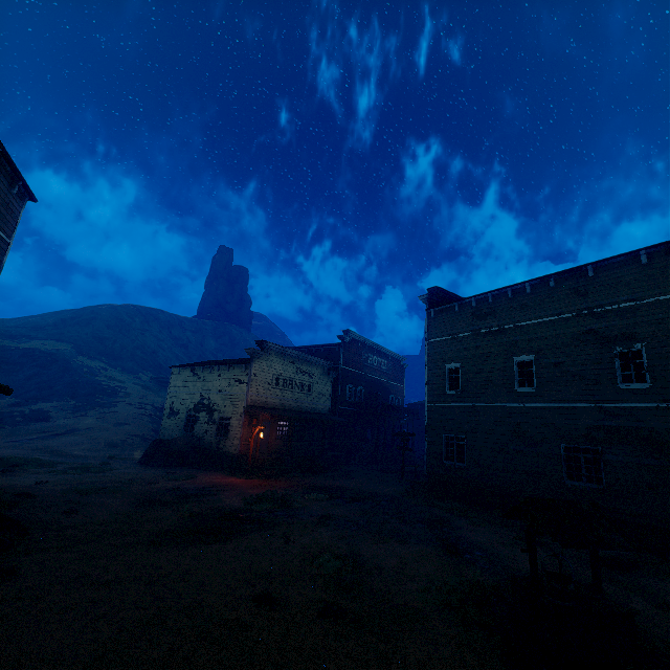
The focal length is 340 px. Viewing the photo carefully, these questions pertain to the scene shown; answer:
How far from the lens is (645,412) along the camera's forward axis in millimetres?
12445

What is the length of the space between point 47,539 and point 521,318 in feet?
64.6

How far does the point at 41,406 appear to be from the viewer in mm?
36094

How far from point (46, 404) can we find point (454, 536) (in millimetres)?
43974

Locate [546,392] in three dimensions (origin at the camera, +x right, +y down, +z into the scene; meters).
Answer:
(9.68, 2.60, 15.29)

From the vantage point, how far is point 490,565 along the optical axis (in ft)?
30.7

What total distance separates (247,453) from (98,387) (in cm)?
3070

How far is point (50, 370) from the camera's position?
43.2 metres

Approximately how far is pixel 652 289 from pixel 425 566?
43.8 ft

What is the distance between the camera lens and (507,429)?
16.3 metres

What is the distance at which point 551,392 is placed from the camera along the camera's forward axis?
15148 millimetres

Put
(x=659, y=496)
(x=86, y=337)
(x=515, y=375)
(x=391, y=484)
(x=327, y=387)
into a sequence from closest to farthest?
(x=659, y=496), (x=515, y=375), (x=391, y=484), (x=327, y=387), (x=86, y=337)

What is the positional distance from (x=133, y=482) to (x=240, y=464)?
6946 mm

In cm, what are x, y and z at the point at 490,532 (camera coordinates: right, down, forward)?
(582, 739, 1254)

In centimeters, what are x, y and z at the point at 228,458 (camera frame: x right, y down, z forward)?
(-721, 835, 2273)

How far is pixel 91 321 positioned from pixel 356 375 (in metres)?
51.9

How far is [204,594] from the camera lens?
657cm

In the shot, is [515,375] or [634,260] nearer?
[634,260]

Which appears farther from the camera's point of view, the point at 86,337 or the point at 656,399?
the point at 86,337

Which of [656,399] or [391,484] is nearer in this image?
[656,399]

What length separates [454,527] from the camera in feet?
42.2

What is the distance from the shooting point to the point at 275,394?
1001 inches

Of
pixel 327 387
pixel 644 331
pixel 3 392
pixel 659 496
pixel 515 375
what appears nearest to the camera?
pixel 3 392
